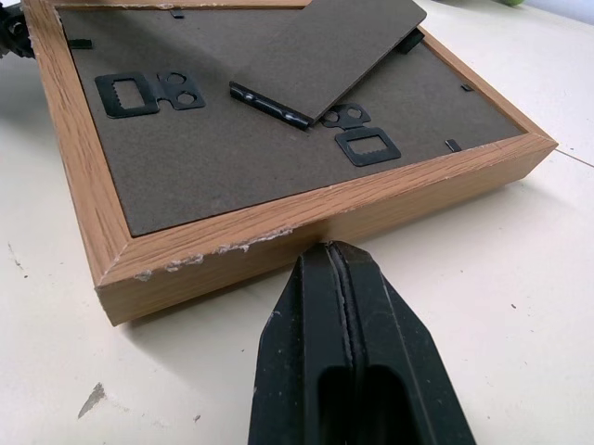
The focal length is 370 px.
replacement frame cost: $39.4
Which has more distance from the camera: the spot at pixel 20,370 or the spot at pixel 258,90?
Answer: the spot at pixel 258,90
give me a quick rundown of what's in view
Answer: A wooden picture frame is lying face down, showing its dark backing board with a fold-out stand and two black metal hangers. It rests on a white, slightly marked surface, and the wood is chipped along its near edge. A black gripper reaches in from the bottom of the view, right by the frame.
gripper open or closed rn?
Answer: It looks closed, with the fingers pressed together.
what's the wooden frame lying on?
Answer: The frame is lying on a white surface.
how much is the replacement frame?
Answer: The replacement frame costs $39.4.
